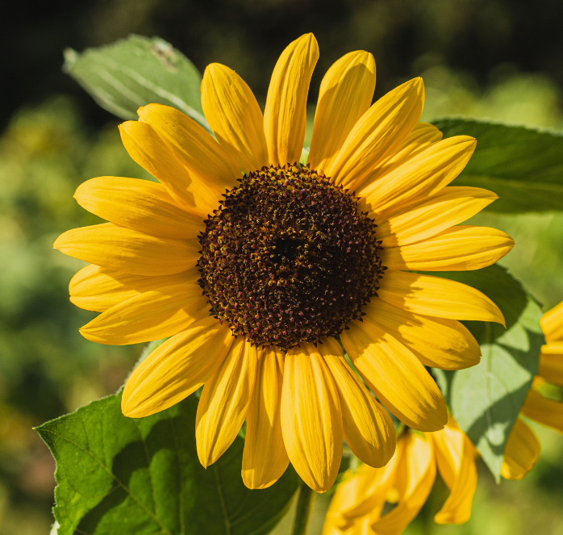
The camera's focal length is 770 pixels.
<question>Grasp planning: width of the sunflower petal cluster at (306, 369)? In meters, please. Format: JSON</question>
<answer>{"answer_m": 0.127}</answer>
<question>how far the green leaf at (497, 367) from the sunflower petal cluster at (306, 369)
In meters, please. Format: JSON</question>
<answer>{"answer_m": 0.060}</answer>
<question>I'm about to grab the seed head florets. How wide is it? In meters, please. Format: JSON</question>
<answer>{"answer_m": 0.057}</answer>
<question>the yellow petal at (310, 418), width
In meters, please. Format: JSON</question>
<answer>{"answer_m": 0.017}</answer>
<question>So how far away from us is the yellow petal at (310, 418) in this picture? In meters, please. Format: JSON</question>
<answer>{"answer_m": 0.220}</answer>
